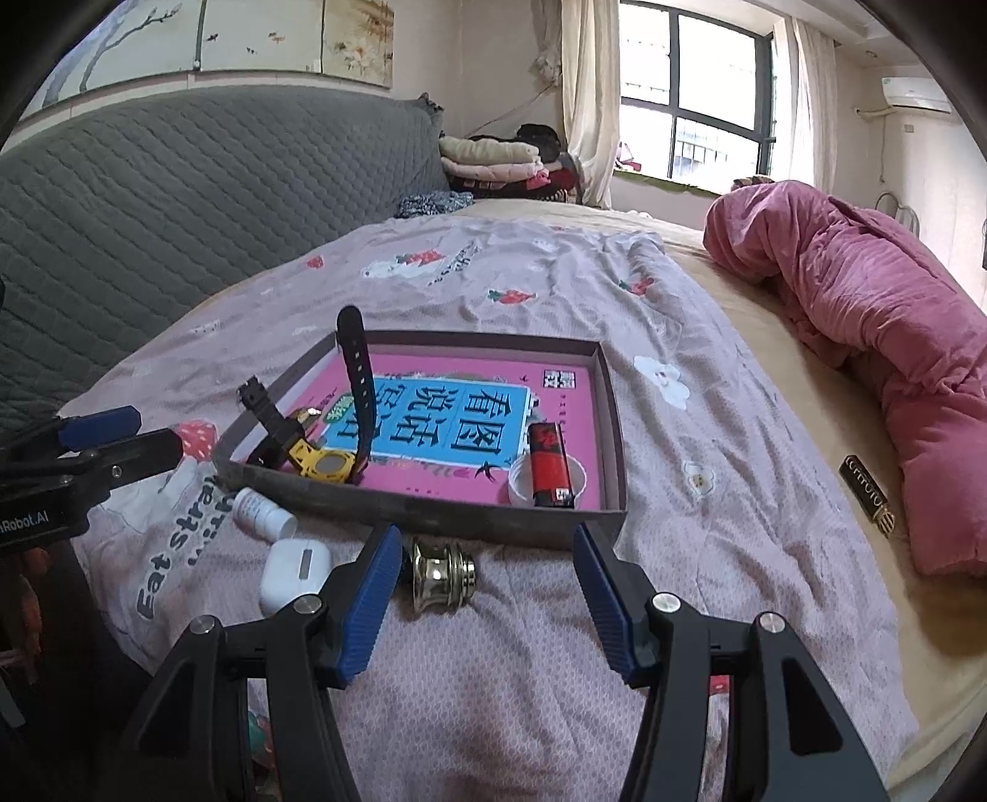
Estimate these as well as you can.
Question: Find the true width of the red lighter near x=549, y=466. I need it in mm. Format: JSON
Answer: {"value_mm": 23}

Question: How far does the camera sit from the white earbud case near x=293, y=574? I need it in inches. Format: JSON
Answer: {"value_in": 8}

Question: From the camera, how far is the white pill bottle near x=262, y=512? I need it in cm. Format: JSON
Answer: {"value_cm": 22}

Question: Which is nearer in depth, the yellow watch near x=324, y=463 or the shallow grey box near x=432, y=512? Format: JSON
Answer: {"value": "shallow grey box"}

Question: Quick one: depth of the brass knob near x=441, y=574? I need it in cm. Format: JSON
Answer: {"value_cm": 19}

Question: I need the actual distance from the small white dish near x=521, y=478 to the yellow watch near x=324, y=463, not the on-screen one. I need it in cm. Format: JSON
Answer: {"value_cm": 14}

